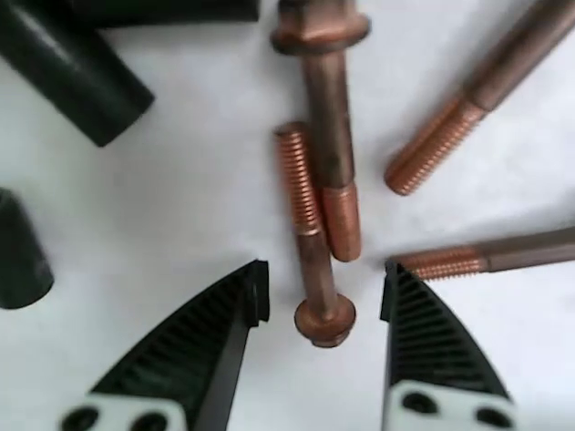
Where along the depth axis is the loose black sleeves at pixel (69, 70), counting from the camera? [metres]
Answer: That's 0.087 metres.
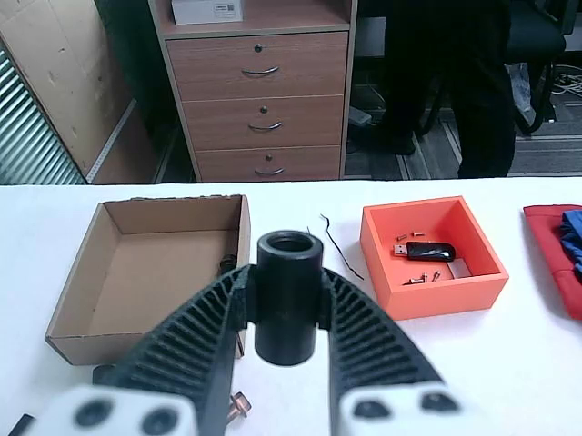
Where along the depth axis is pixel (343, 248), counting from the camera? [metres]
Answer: That's 0.426 metres.
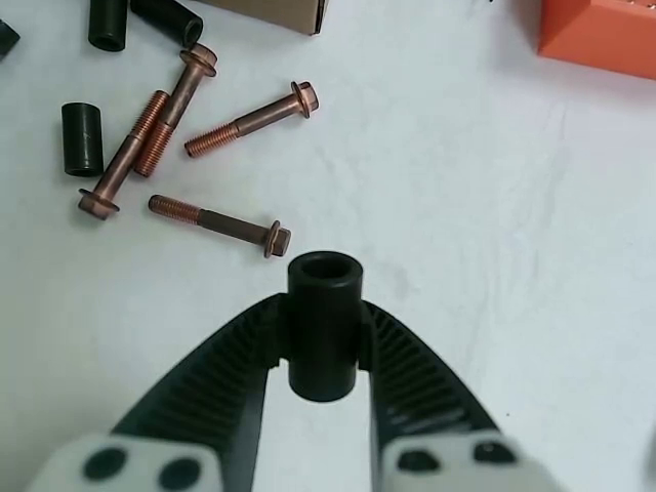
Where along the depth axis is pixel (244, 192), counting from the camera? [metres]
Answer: That's 0.249 metres.
